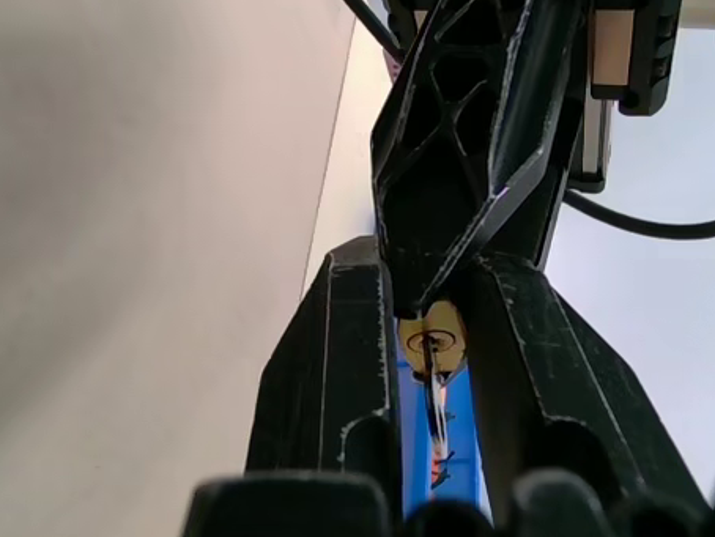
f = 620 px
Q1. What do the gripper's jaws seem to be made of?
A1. They seem to be made of hard plastic.

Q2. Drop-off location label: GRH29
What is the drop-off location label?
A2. The drop-off location label is GRH29.

Q3. how far is it the spot at (437, 356) to point (383, 136)
Roughly is fine.
A3. Just about 3 cm.

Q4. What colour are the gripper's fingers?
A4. The gripper's fingers are black.

Q5. So how far away from us is the spot at (437, 356) in this picture? Roughly is fine.
A5. 9 cm from the camera.

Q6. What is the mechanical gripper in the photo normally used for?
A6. Grasping and holding objects.

